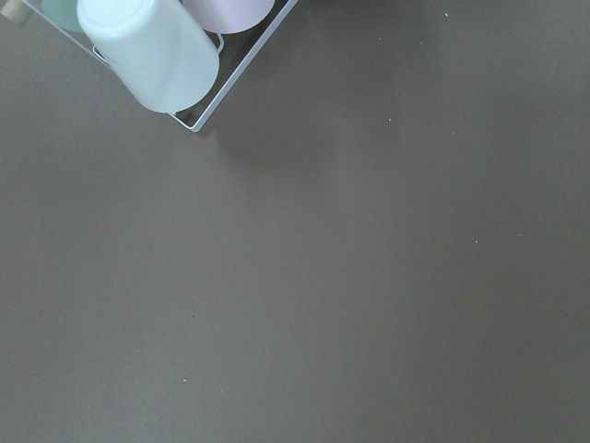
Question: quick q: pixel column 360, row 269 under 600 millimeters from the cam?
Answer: Yes

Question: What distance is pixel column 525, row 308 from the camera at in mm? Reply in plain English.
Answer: Depth: 392 millimeters.

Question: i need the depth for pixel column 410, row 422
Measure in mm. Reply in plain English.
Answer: Pixel column 410, row 422 sits about 399 millimeters away.

